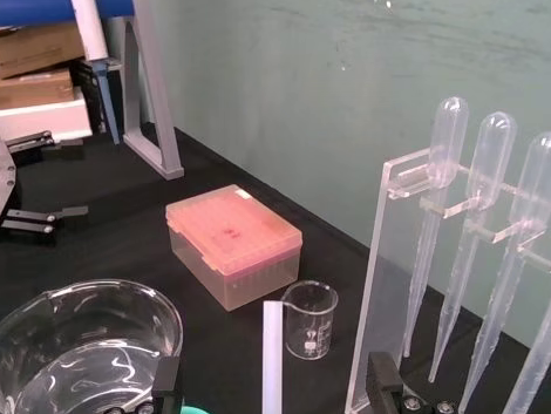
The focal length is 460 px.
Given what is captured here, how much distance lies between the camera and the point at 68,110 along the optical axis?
1.572 meters

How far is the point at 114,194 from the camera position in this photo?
58.4cm

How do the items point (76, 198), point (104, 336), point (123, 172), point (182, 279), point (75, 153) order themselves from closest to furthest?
point (104, 336), point (75, 153), point (182, 279), point (76, 198), point (123, 172)

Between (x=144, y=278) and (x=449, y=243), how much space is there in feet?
1.506

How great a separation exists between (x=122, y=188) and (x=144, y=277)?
0.640 ft

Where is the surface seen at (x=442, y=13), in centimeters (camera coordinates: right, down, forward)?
(22.2, -25.8, 62.8)

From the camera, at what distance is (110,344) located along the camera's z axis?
26.2cm

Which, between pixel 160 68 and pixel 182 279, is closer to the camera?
pixel 182 279

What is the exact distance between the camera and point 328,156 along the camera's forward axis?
0.898 meters

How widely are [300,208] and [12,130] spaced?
1.359 m

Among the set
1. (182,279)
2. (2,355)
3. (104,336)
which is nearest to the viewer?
(2,355)

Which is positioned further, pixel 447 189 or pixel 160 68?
pixel 160 68

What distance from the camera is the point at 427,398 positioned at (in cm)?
33.3

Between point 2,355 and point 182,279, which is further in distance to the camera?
point 182,279

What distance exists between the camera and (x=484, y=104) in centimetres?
62.1

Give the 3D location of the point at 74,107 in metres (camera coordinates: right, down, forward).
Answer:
(-0.707, -0.351, 1.579)

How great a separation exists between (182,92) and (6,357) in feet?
3.874

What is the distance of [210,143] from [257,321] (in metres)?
0.932

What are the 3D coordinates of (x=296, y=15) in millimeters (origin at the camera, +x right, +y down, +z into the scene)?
(37, -352, 852)

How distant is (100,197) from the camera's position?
0.575 metres

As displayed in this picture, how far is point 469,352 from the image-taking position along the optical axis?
1.220 feet

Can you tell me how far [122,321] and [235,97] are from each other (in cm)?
90.3

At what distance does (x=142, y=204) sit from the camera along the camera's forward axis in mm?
560
